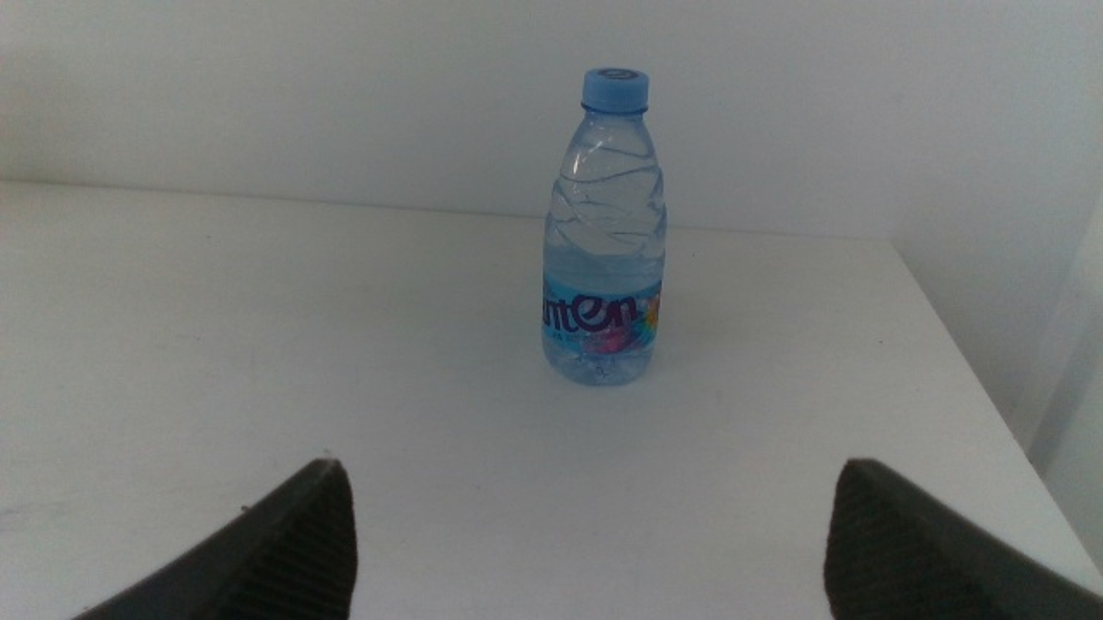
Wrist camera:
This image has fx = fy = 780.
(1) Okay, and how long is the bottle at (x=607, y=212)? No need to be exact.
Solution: 167 millimetres.
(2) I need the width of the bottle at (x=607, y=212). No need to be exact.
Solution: 62 millimetres.
